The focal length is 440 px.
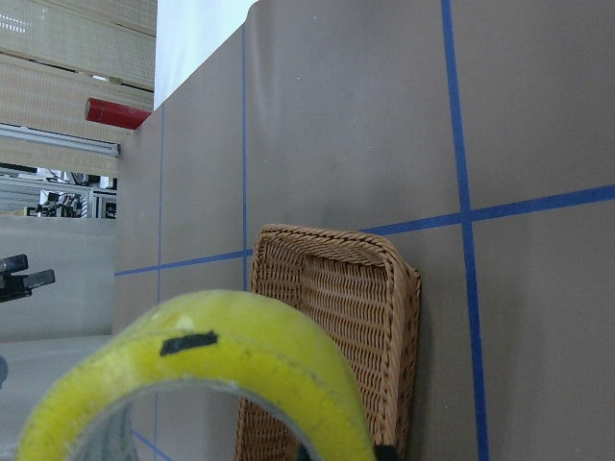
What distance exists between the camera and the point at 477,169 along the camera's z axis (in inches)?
15.29

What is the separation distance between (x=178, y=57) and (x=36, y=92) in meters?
0.769

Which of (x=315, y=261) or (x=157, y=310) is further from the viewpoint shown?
(x=315, y=261)

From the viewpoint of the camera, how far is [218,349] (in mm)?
105

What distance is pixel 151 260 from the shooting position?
42.29 inches

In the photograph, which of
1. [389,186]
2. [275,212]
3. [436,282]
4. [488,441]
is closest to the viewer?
[488,441]

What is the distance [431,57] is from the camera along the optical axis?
17.18 inches

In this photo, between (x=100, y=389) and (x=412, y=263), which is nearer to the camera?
(x=100, y=389)

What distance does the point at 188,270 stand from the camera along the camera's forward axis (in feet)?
2.907

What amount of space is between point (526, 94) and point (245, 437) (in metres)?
0.490

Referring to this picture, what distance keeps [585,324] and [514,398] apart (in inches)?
3.22

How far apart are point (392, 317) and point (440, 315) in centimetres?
6.6

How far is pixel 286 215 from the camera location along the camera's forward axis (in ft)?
2.030

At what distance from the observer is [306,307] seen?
21.75 inches

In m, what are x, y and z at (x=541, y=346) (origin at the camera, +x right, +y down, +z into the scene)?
(0.176, 0.088, 0.333)

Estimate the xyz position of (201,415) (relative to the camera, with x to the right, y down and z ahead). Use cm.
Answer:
(-19.1, 33.5, 79.6)

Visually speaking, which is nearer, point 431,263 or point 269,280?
point 431,263

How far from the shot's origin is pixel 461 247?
394 millimetres

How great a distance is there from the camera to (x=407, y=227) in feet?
1.460

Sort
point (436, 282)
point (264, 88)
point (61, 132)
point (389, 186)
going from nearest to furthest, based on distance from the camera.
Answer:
point (436, 282)
point (389, 186)
point (264, 88)
point (61, 132)

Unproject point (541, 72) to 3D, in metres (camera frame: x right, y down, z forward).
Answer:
(0.185, -0.124, 0.349)

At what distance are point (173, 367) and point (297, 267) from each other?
0.459m

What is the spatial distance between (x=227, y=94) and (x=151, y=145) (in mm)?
419
